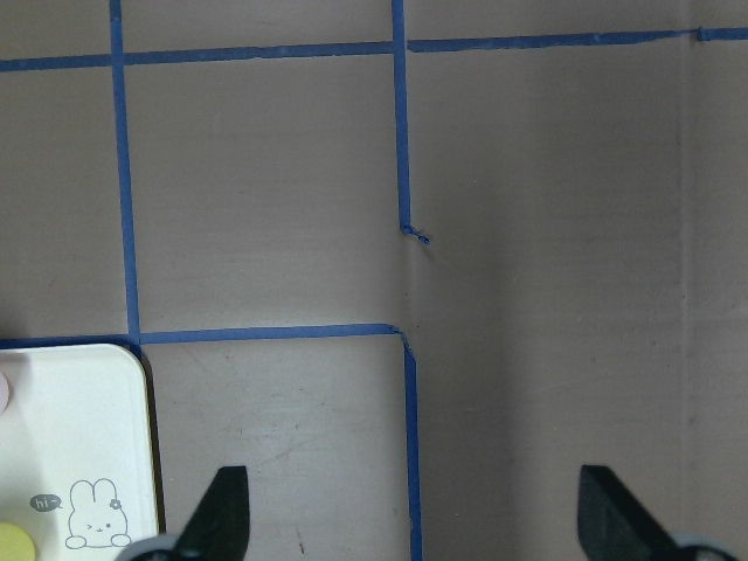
fingertips to the bunny drawing seen at (97, 523) (inches): 10 to the left, 8 down, 12 forward
